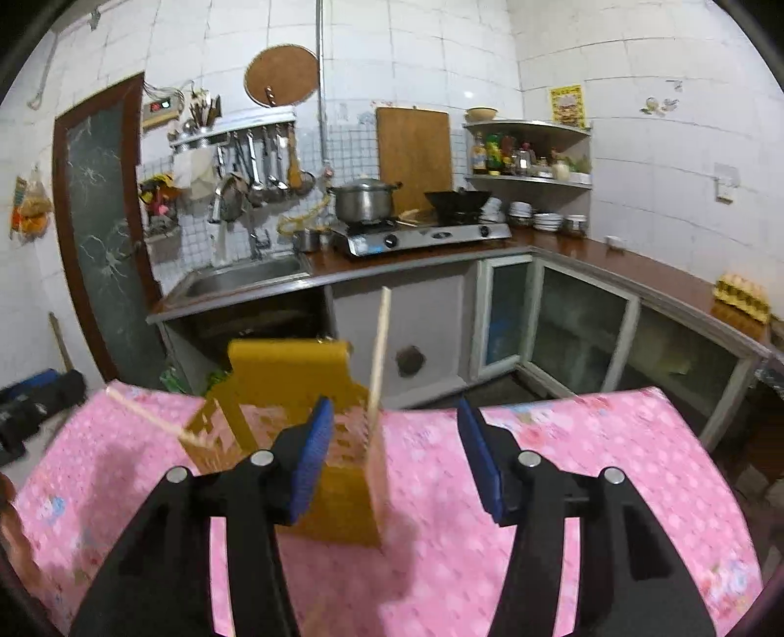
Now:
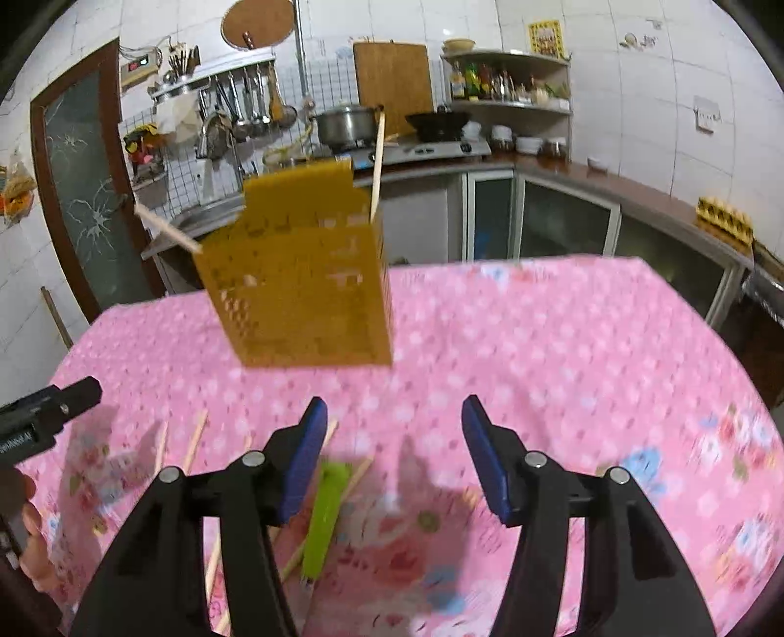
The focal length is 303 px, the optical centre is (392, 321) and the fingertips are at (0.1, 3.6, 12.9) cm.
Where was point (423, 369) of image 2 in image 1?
[414, 557]
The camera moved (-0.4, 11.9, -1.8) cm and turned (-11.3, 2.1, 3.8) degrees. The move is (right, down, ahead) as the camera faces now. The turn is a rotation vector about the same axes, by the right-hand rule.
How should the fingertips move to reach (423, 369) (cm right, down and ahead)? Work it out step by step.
Same point in image 1: (414, 557)
Lens distortion: too large to triangulate
Estimated depth: about 25.8 cm
Right of the camera = (x - centre x) * depth / focal length = (423 - 392) * 25.8 / 303 = 2.6 cm
Down from the camera = (y - centre y) * depth / focal length = (369 - 321) * 25.8 / 303 = 4.1 cm
Offset = (right, down, depth) - fingertips = (2.6, 4.1, 25.8) - (0.1, 3.6, 12.9) = (2.5, 0.5, 12.9) cm
Between the fingers? no
